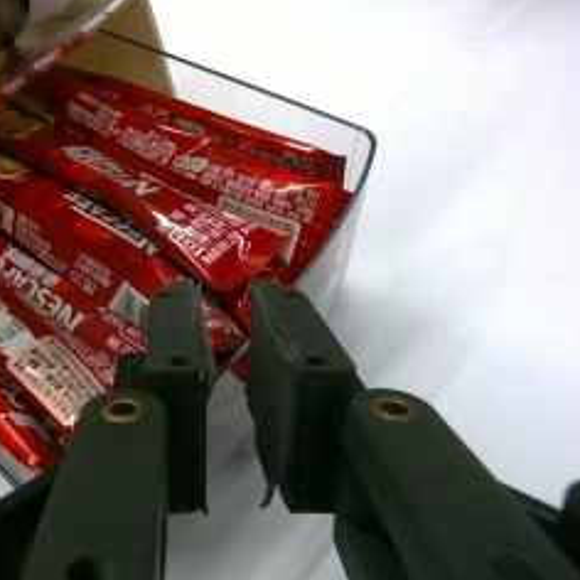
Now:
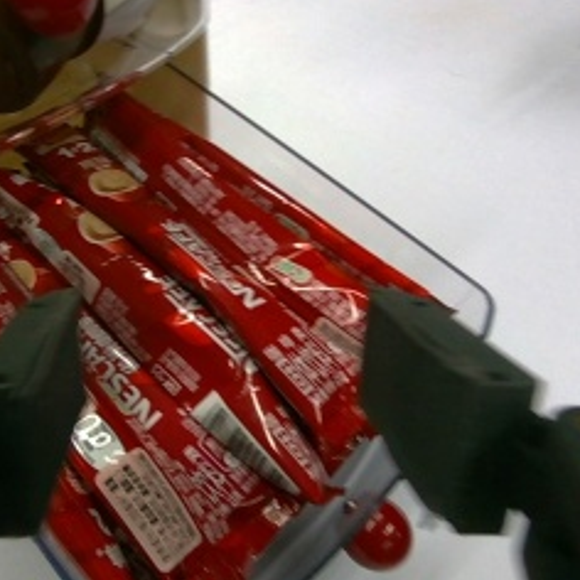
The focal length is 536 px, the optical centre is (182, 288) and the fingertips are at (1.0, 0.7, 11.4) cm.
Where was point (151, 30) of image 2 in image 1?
[88, 1]
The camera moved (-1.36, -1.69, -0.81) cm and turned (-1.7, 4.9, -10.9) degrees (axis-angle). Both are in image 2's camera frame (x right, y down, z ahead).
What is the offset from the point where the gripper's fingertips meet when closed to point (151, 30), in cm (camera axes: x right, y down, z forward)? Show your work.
Same point in image 1: (88, 1)
Lens distortion: small
With the camera's turn undone = (88, 1) rotated by (1.7, -4.9, 10.9) degrees = (98, -42)
Parallax in y = -42 − 30 = -72 px
Pixels from centre = -42 − 288 = -330 px
Depth = (focal length × move down − pixels from centre × move ahead) ÷ parallax = (536 × (-1.69) − (-330) × (-0.81)) ÷ (-72) = (-905.84 − 267.3) ÷ (-72) = -1173.14 ÷ (-72) = 16.3 cm
Right of the camera = (x − centre x) × depth ÷ focal length = (151 − 182) × 16.3 ÷ 536 = -0.9 cm
Down from the camera = (y − centre y) × depth ÷ focal length = (30 − 288) × 16.3 ÷ 536 = -7.8 cm
Offset = (right, down, depth) − fingertips = (-0.9, -7.8, 16.3) − (1.0, 0.7, 11.4) = (-1.9, -8.5, 4.9) cm
If I closed now, would that point be between the fingertips? no
